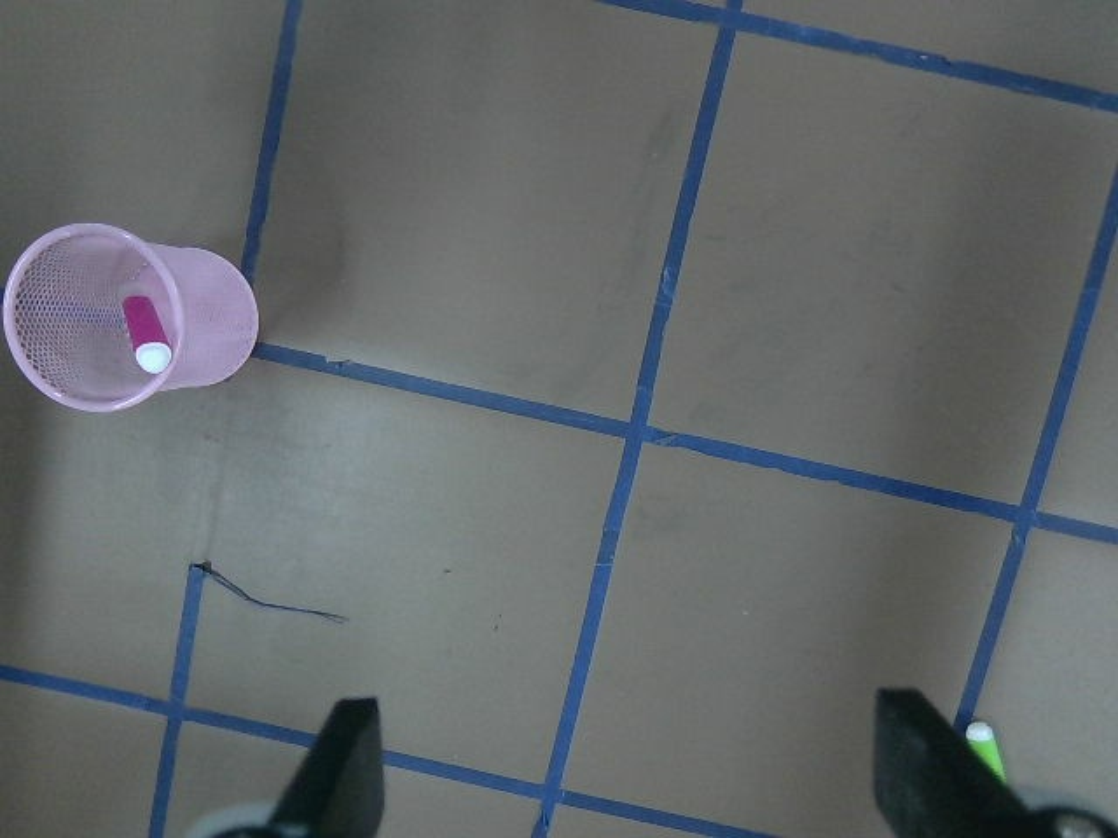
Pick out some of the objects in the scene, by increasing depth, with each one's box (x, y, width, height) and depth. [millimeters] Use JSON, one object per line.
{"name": "pink marker", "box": [122, 295, 49, 79], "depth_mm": 371}
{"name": "pink mesh cup", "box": [3, 223, 256, 189], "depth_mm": 427}

